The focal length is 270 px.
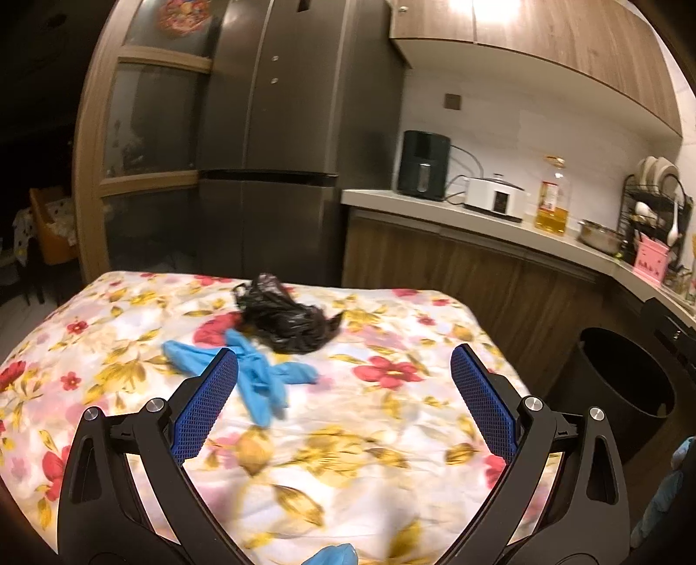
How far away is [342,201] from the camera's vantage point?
883mm

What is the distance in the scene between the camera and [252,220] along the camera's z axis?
0.937 meters

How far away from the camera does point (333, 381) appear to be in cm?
25.8

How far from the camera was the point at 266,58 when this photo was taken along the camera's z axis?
0.702 metres

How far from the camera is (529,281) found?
693 mm

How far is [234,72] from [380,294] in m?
1.065

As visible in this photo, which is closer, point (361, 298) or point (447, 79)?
point (361, 298)

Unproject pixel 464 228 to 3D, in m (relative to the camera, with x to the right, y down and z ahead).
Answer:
(0.363, -0.146, 0.739)

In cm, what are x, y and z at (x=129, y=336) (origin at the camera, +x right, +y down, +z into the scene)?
(-27.7, 7.7, 25.1)

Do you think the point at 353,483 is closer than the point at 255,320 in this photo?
Yes

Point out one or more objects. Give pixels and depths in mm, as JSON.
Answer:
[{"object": "refrigerator", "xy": [270, 131], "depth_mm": 792}, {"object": "crumpled plastic bag", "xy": [285, 313], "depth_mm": 294}, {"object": "cloth-covered table", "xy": [392, 435], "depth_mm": 197}]

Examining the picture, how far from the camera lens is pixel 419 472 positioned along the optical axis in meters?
0.164

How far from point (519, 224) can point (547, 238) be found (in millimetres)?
150

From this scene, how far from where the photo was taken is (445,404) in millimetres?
247

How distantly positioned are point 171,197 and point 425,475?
134.4cm

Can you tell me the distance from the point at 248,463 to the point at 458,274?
2.596 feet

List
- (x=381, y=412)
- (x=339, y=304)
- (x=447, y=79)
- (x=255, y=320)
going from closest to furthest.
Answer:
1. (x=381, y=412)
2. (x=255, y=320)
3. (x=339, y=304)
4. (x=447, y=79)

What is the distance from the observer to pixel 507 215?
33.90 inches
